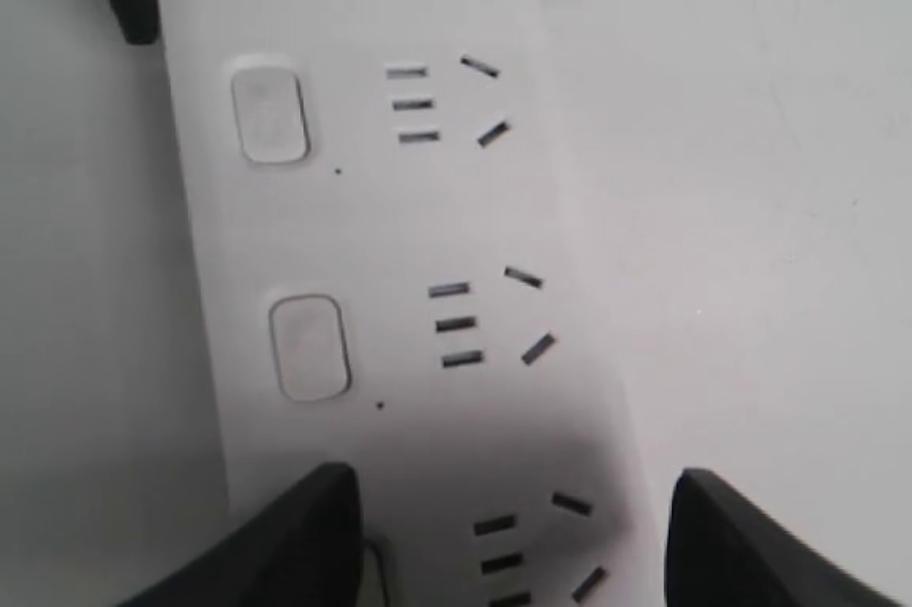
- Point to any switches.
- [309, 346]
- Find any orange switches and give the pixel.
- I can't see the orange switches here.
